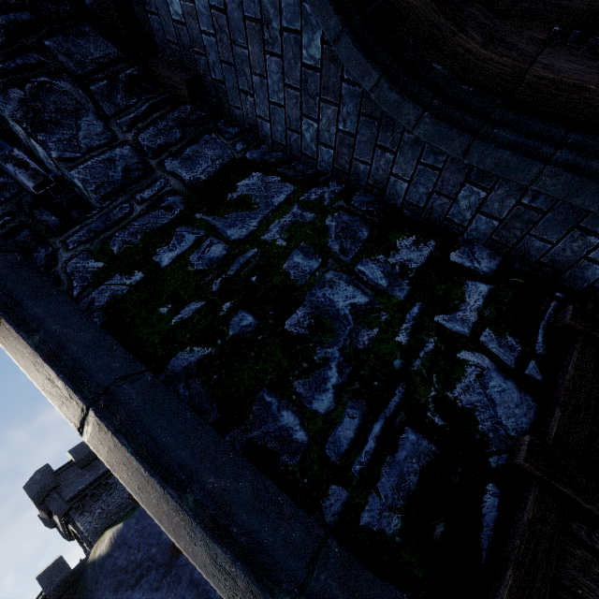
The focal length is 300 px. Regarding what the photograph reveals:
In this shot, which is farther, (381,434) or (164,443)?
(381,434)

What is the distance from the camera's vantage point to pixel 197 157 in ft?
9.67

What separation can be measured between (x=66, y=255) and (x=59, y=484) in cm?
2836

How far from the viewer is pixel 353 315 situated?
6.98 ft

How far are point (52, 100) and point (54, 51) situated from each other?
45 centimetres

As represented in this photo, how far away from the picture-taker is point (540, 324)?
209 centimetres

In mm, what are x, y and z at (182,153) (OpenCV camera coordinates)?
(-1156, -1432, 2947)

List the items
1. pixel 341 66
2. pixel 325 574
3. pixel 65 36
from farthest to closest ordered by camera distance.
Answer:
pixel 65 36, pixel 341 66, pixel 325 574

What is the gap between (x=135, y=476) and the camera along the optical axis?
150 cm

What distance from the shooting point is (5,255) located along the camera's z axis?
2156mm

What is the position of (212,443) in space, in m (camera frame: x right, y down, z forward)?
(-0.47, 0.77, 1.61)

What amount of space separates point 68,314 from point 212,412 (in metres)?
1.18

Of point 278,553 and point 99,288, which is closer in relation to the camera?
point 278,553

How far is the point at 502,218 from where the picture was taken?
7.20 feet

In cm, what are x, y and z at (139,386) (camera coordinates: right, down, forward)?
(-92, 50, 173)

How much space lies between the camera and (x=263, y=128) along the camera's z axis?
118 inches

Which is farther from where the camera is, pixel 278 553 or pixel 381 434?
pixel 381 434

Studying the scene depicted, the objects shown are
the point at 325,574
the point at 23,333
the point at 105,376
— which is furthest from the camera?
the point at 23,333

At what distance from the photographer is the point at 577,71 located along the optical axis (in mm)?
1567

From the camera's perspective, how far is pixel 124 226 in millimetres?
2518

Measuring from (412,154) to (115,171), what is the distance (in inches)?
100

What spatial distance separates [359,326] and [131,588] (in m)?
23.3

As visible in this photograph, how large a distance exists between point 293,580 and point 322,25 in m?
2.84
